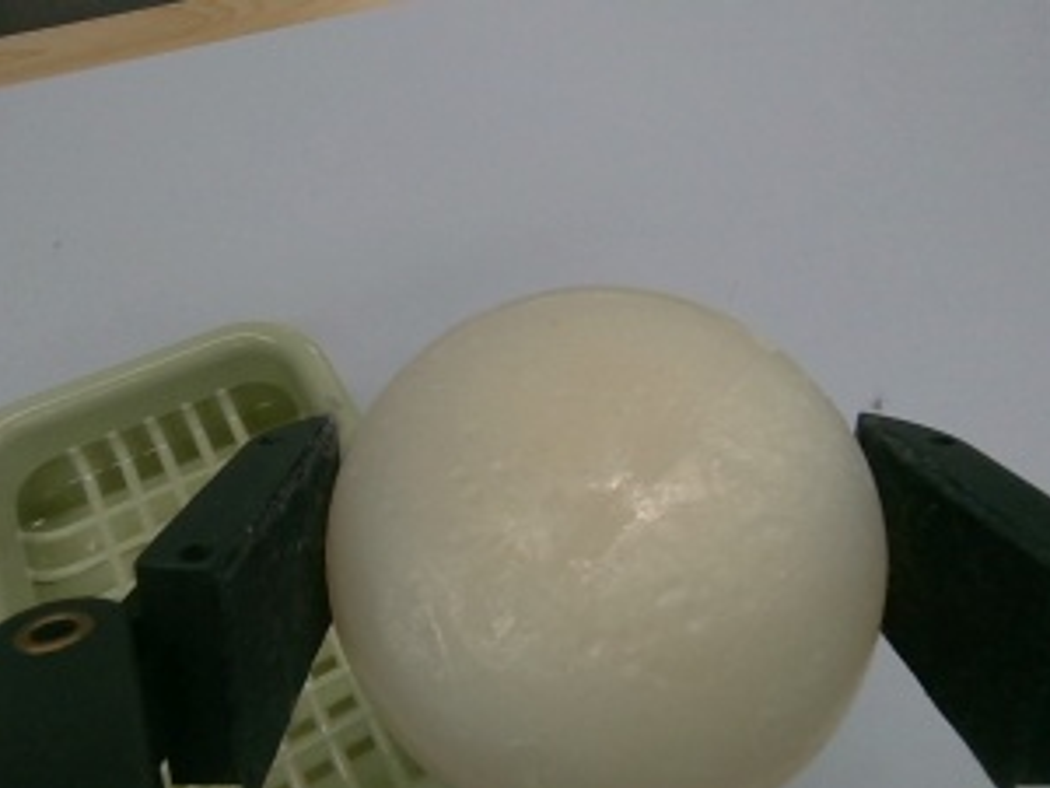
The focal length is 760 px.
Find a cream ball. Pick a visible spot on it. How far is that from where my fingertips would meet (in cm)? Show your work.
Where the fingertips would meet: pixel (583, 464), depth: about 11.2 cm
Cream ball: pixel (610, 534), depth: about 7.3 cm
Ahead = object depth - fingertip depth = 7.3 - 11.2 = -3.9 cm
Right of the fingertips: about -0.1 cm
Down from the fingertips: about 0.4 cm
Distance = sqrt(ahead^2 + right^2 + down^2) = sqrt((-3.9)^2 + (-0.1)^2 + 0.4^2) = 3.9 cm
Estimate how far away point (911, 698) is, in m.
0.174
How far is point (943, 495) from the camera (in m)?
0.079
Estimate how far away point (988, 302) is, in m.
0.248
